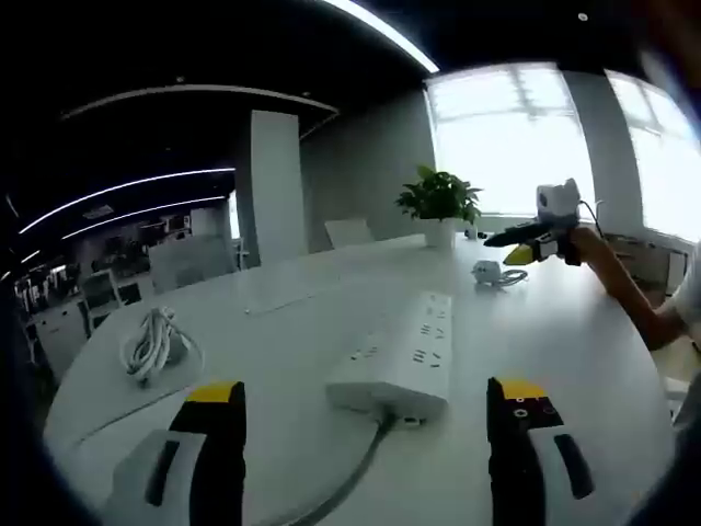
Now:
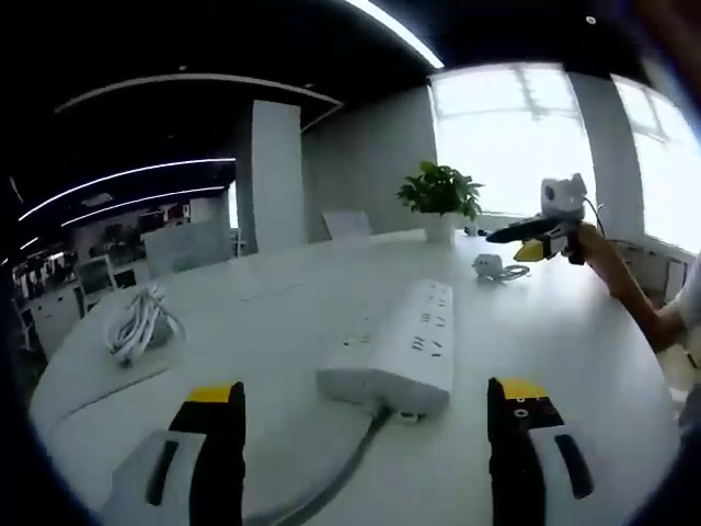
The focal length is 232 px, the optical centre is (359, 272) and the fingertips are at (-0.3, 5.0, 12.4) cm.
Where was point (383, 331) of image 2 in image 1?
[386, 344]
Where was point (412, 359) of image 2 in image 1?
[413, 371]
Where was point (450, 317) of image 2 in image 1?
[449, 328]
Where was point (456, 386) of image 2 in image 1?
[454, 393]
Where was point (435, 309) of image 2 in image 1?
[434, 321]
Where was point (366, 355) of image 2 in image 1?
[370, 368]
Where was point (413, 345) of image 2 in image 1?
[414, 358]
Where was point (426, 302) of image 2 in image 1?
[426, 314]
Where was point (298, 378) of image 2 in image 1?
[308, 393]
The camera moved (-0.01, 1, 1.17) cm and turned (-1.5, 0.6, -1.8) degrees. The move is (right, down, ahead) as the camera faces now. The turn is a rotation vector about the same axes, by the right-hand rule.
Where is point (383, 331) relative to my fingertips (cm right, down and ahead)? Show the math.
Same point in image 1: (386, 344)
Lens distortion: small
With the camera's turn undone = (386, 344) rotated by (1.5, -0.6, 1.8) degrees = (381, 338)
Disparity in y = 338 - 331 = 7 px, too small to triangulate
Depth by eye ~ 17.1 cm
Right of the camera ~ 1.8 cm
Down from the camera ~ 4.5 cm
Offset = (right, down, depth) - fingertips = (1.8, 4.5, 17.1) - (-0.3, 5.0, 12.4) = (2.1, -0.5, 4.7) cm
Would the fingertips close on that exact spot? no
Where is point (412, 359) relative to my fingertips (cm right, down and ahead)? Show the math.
Same point in image 1: (413, 371)
Lens distortion: small
With the camera's turn undone = (413, 371) rotated by (1.5, -0.6, 1.8) degrees = (407, 365)
Disparity in y = 365 - 359 = 6 px, too small to triangulate
Depth by eye ~ 13.7 cm
Right of the camera ~ 3.3 cm
Down from the camera ~ 5.6 cm
Offset = (right, down, depth) - fingertips = (3.3, 5.6, 13.7) - (-0.3, 5.0, 12.4) = (3.6, 0.6, 1.3) cm
Would the fingertips close on that exact spot? maybe
